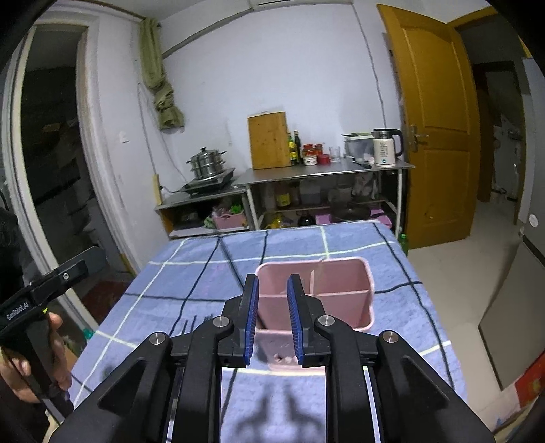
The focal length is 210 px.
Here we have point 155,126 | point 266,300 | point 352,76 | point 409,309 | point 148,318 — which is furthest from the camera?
point 155,126

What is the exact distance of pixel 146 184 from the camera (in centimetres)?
132.0

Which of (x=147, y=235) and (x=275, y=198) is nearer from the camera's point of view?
(x=147, y=235)

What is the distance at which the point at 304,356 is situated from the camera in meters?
0.064

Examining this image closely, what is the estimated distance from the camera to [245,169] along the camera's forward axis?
1712 millimetres

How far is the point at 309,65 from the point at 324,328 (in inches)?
70.26

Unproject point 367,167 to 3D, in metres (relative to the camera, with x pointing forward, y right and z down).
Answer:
(1.137, 0.588, -0.371)

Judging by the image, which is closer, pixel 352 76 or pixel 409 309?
pixel 409 309

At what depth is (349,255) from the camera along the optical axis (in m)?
0.488

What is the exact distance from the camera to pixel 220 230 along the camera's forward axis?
144.0 centimetres

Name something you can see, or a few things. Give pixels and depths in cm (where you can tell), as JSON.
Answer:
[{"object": "cloth-covered table", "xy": [191, 273], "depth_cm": 54.3}, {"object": "holder", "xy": [341, 290]}, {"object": "yellow door", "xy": [436, 136], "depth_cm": 102.3}]

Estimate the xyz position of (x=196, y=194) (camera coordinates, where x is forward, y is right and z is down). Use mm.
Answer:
(1397, -518, -242)

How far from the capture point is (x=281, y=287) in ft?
1.008

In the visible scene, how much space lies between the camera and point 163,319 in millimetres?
395

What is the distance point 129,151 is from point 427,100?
2095 mm

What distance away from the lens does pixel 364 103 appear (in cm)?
132.1

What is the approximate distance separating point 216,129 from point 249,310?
5.858 ft

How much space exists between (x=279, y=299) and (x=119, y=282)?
86.51 inches
